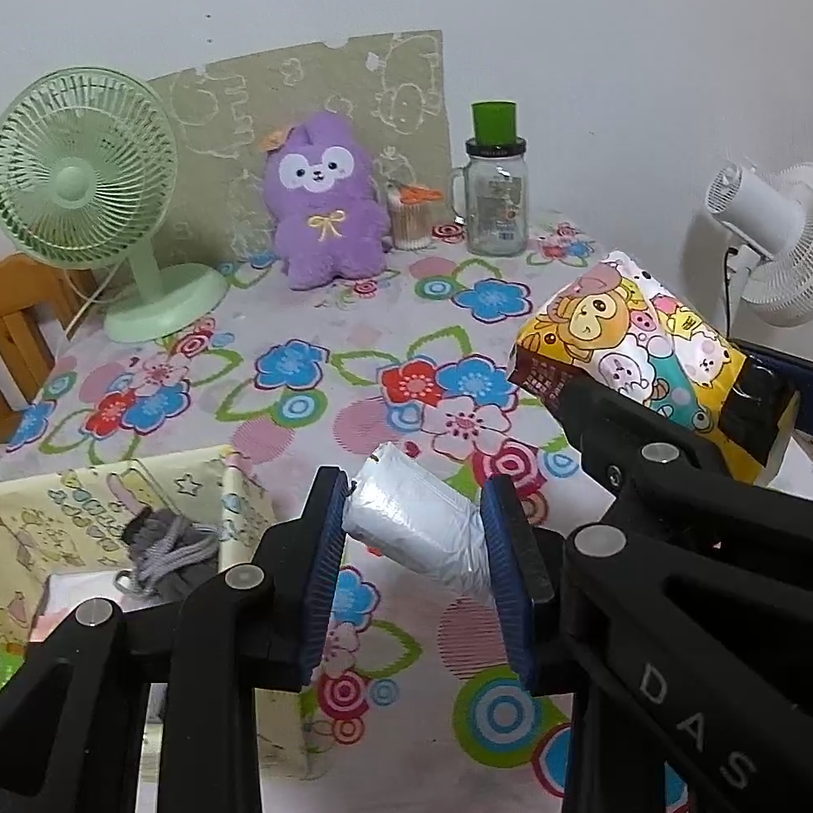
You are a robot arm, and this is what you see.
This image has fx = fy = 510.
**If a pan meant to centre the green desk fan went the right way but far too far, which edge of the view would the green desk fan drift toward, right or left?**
Right

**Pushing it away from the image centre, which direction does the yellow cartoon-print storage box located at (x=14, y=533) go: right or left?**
Left

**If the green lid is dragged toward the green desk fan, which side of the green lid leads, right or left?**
Left

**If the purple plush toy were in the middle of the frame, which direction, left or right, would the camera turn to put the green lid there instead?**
Right

